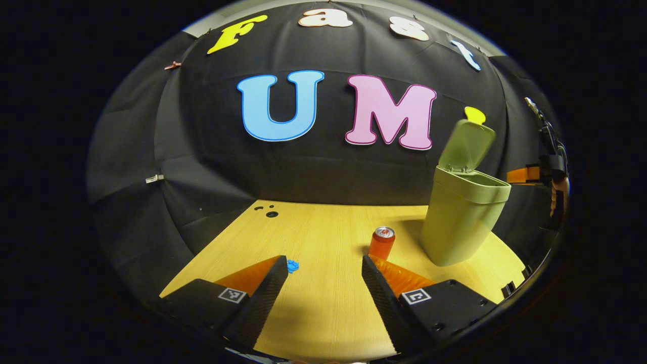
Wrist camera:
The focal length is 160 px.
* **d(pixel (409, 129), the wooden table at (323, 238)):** 539 mm
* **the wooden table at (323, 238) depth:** 506 mm
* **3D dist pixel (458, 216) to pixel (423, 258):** 198 mm
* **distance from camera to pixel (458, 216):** 266 mm
